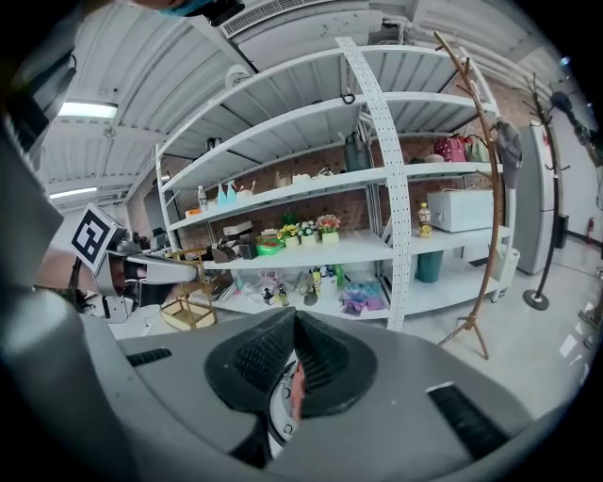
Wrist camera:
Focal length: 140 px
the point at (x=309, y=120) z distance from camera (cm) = 70.9
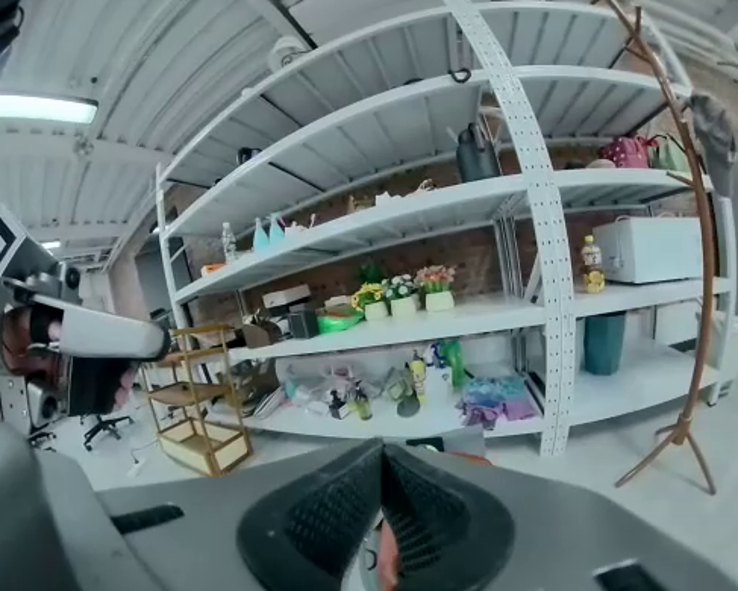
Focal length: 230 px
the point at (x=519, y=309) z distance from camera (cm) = 67.6
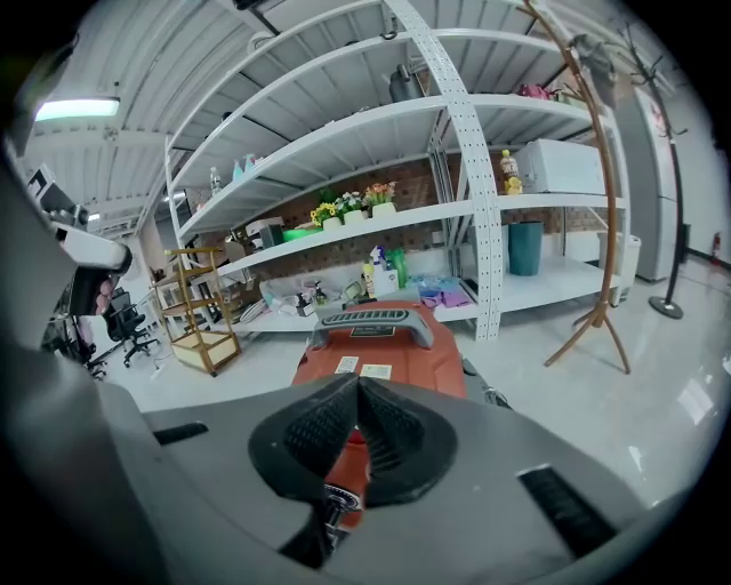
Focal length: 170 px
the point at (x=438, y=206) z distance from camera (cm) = 56.6
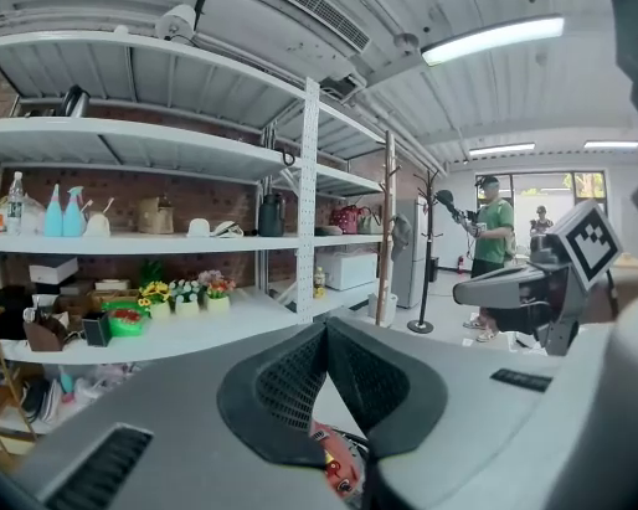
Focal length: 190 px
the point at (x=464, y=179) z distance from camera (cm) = 395.6
